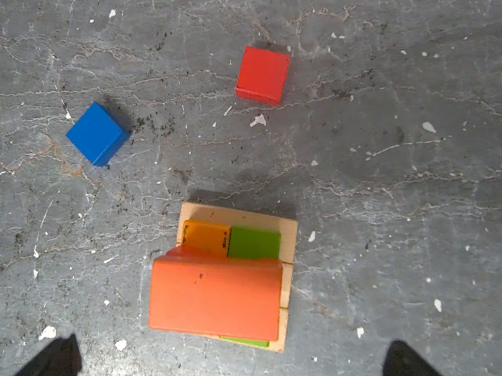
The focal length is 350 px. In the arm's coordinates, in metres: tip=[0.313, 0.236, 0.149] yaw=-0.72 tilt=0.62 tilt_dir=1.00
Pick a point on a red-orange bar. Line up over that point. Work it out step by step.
Red-orange bar: pixel (215, 297)
Going straight down, the gripper lands at: (241, 297)
Gap right in the picture ≈ -0.012 m
Gap up in the picture ≈ 0.000 m
Picture right, in the arm's axes = (cos(yaw), sin(yaw)) = (cos(-0.72), sin(-0.72)) = (0.752, -0.659)
Picture up, in the arm's axes = (-sin(yaw), cos(yaw)) = (0.659, 0.752)
Move = gap right · picture right + gap up · picture up = -0.012 · (0.752, -0.659) + 0.000 · (0.659, 0.752) = (-0.009, 0.008) m
Goal = tip + move = (0.313, 0.236) + (-0.009, 0.008) = (0.304, 0.244) m
Distance to move = √((-0.009)² + 0.008²) = 0.012 m
Lined up already (within 0.02 m)? 0.012 < 0.02, so yes
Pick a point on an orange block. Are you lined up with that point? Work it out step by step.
Orange block: pixel (207, 238)
Going straight down, the gripper lands at: (241, 297)
Gap right in the picture ≈ -0.023 m
Gap up in the picture ≈ 0.021 m
Picture right, in the arm's axes = (cos(yaw), sin(yaw)) = (cos(-0.72), sin(-0.72)) = (0.752, -0.659)
Picture up, in the arm's axes = (-sin(yaw), cos(yaw)) = (0.659, 0.752)
Move = gap right · picture right + gap up · picture up = -0.023 · (0.752, -0.659) + 0.021 · (0.659, 0.752) = (-0.003, 0.031) m
Goal = tip + move = (0.313, 0.236) + (-0.003, 0.031) = (0.310, 0.267) m
Distance to move = √((-0.003)² + 0.031²) = 0.031 m
Lined up (within 0.02 m)? 0.031 ≥ 0.02, so no
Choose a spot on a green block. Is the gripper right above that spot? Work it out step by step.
Green block: pixel (254, 242)
Going straight down, the gripper lands at: (241, 297)
Gap right in the picture ≈ 0.005 m
Gap up in the picture ≈ 0.019 m
Picture right, in the arm's axes = (cos(yaw), sin(yaw)) = (cos(-0.72), sin(-0.72)) = (0.752, -0.659)
Picture up, in the arm's axes = (-sin(yaw), cos(yaw)) = (0.659, 0.752)
Move = gap right · picture right + gap up · picture up = 0.005 · (0.752, -0.659) + 0.019 · (0.659, 0.752) = (0.016, 0.011) m
Goal = tip + move = (0.313, 0.236) + (0.016, 0.011) = (0.329, 0.247) m
Distance to move = √(0.016² + 0.011²) = 0.019 m
Lined up (within 0.02 m)? 0.019 < 0.02, so yes
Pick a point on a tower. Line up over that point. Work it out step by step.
Tower: pixel (286, 222)
Going straight down, the gripper lands at: (241, 297)
Gap right in the picture ≈ 0.024 m
Gap up in the picture ≈ 0.029 m
Picture right, in the arm's axes = (cos(yaw), sin(yaw)) = (cos(-0.72), sin(-0.72)) = (0.752, -0.659)
Picture up, in the arm's axes = (-sin(yaw), cos(yaw)) = (0.659, 0.752)
Move = gap right · picture right + gap up · picture up = 0.024 · (0.752, -0.659) + 0.029 · (0.659, 0.752) = (0.037, 0.006) m
Goal = tip + move = (0.313, 0.236) + (0.037, 0.006) = (0.350, 0.242) m
Distance to move = √(0.037² + 0.006²) = 0.037 m
Lined up already (within 0.02 m)? 0.037 ≥ 0.02, so no
